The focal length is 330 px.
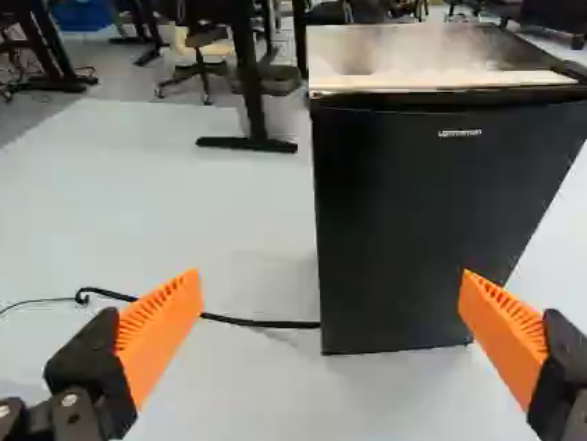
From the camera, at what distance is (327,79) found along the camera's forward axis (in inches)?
20.23

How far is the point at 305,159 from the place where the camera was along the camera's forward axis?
177.4 centimetres

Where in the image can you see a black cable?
[242,322]

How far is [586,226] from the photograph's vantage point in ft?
4.133

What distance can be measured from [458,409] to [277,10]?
12.828 ft

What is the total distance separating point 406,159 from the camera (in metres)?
0.530

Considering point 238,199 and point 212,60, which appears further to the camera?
point 212,60

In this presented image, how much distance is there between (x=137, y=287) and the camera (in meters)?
1.248

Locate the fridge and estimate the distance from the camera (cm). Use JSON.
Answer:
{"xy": [423, 216], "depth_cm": 61.5}

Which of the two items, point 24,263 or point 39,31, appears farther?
point 39,31

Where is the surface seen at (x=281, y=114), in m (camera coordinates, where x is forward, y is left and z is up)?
(1.790, 0.059, 0.570)

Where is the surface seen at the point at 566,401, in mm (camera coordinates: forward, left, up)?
(101, -90, -60)

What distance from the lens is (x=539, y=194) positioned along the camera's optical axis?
22.63 inches

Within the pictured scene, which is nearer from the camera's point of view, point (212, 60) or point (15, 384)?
point (15, 384)

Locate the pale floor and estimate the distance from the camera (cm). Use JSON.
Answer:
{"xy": [252, 440], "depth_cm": 86.1}

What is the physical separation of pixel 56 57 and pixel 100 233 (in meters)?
1.938

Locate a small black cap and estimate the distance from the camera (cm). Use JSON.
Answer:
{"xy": [580, 74], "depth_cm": 46.9}

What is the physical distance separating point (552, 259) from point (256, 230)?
45.75 inches

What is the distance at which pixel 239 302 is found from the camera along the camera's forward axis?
1157mm

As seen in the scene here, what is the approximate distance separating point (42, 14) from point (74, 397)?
10.149 ft

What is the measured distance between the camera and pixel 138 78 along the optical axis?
2.860 m
